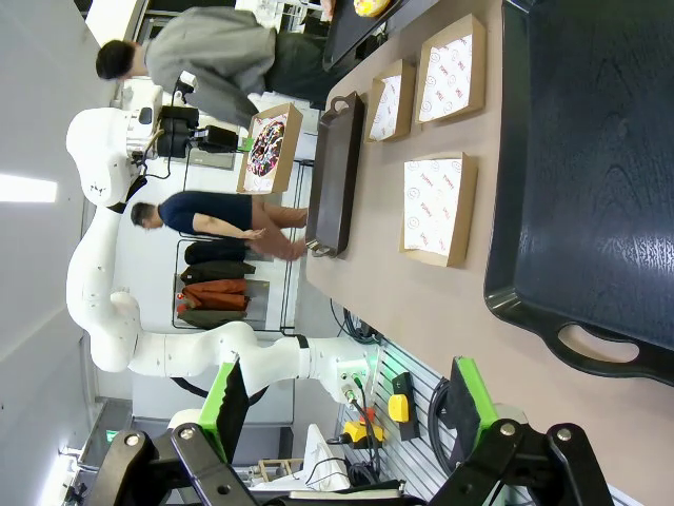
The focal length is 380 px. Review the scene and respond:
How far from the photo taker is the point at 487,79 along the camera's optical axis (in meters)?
0.433

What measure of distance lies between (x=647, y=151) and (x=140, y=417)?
4644mm

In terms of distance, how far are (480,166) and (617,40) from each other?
0.778 feet

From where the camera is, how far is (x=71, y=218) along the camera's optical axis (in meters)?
2.951

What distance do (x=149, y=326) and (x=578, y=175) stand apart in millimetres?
4393

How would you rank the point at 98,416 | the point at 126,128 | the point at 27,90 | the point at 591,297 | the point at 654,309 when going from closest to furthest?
1. the point at 654,309
2. the point at 591,297
3. the point at 126,128
4. the point at 27,90
5. the point at 98,416

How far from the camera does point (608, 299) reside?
26.4 cm

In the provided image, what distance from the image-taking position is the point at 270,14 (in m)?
2.642

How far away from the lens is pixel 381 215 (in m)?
0.701

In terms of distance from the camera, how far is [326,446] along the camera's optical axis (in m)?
1.084

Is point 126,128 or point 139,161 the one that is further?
point 139,161

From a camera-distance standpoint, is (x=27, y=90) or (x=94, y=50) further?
(x=94, y=50)

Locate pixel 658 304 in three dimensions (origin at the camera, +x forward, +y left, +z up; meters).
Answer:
(0.217, -0.246, -0.032)

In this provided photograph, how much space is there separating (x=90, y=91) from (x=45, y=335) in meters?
2.238

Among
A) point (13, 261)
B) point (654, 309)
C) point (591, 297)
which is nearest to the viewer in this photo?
point (654, 309)

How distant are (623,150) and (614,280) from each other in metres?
0.112

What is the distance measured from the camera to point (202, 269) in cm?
388.4

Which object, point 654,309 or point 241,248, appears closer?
point 654,309

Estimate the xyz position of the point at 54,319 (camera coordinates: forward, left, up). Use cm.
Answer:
(266.0, 247.4, -49.9)

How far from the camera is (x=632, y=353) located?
0.232 m

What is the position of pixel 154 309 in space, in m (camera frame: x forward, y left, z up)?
(3.929, 2.058, -0.524)

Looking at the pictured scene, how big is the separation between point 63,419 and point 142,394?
1.094m

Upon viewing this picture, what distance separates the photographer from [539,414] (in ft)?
1.059
